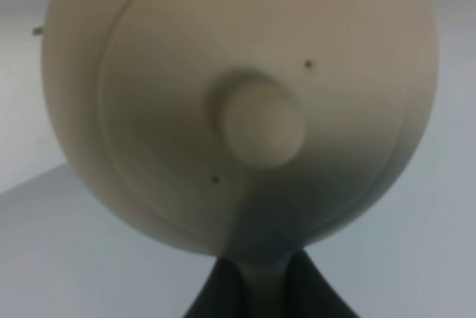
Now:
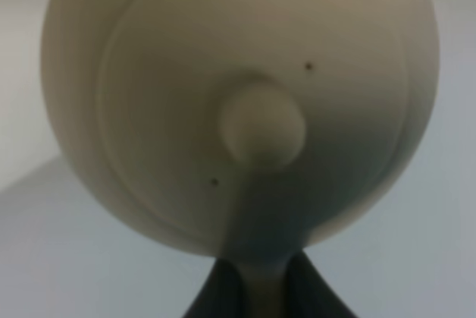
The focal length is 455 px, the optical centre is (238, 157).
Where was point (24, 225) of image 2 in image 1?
out of view
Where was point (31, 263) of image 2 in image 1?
out of view
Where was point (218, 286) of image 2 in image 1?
on the gripper
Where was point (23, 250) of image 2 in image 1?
out of view
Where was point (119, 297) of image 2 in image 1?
out of view
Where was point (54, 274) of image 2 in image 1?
out of view
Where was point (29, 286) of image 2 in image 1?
out of view
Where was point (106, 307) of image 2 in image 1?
out of view
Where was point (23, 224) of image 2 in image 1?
out of view
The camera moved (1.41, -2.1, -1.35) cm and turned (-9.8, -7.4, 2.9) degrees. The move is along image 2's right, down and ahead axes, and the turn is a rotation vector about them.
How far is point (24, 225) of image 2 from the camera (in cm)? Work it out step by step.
Match in image 1: out of view, so can't triangulate
Depth by eye ≈ 40.5 cm
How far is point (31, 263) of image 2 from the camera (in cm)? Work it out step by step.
Match in image 1: out of view, so can't triangulate
Depth by eye ≈ 39.0 cm
